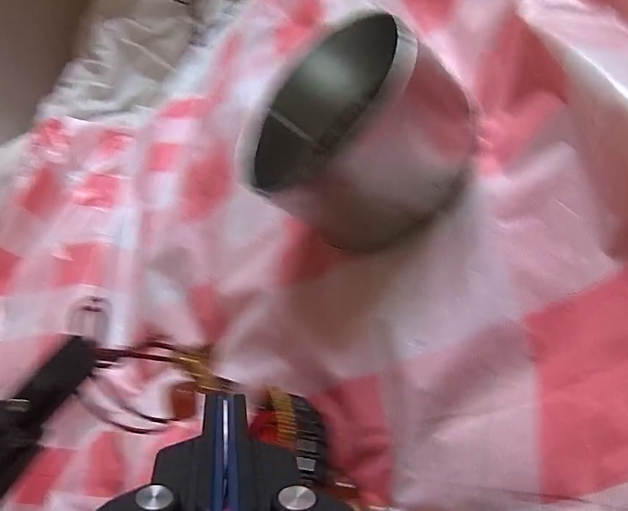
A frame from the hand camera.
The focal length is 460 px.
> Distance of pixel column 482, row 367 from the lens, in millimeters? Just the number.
127
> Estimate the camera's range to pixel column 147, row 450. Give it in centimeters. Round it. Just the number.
25
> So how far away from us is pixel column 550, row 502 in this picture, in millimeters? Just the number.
89
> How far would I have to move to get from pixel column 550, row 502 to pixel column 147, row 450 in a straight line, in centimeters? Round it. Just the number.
23
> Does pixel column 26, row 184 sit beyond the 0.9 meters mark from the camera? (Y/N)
N
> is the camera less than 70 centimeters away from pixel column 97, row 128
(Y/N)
Y
